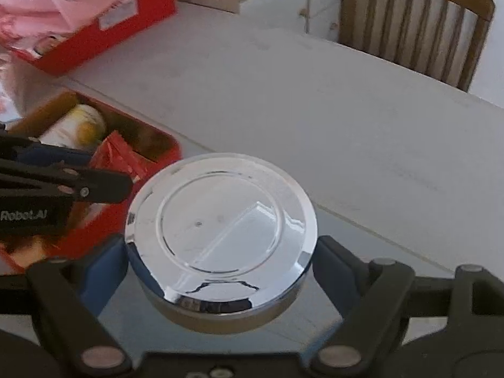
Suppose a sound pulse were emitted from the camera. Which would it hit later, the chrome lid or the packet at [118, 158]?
the packet
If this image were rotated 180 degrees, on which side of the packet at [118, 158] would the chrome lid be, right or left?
left
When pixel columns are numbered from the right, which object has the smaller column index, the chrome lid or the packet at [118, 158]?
the chrome lid
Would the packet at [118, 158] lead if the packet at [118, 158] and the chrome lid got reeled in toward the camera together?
no
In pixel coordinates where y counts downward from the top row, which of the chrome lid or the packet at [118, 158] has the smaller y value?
the packet
